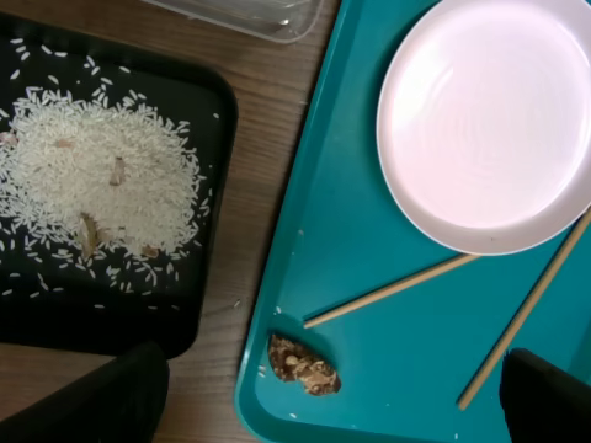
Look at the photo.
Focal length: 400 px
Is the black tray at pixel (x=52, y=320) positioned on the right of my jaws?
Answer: No
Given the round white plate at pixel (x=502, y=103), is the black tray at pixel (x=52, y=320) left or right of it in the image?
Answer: Left
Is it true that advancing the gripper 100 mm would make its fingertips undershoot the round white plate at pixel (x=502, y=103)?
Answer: Yes
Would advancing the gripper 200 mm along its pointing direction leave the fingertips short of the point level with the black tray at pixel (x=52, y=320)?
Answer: No
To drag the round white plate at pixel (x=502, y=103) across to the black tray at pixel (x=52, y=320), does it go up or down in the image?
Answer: Down
